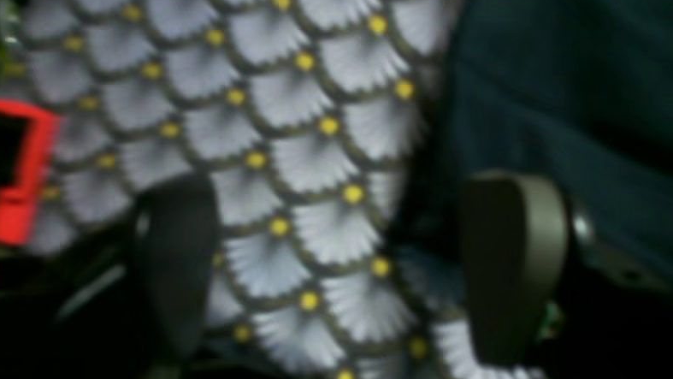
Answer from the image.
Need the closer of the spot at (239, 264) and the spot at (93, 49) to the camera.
spot at (239, 264)

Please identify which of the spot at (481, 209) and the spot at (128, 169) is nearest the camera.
spot at (481, 209)

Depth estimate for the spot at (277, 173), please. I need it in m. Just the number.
0.168

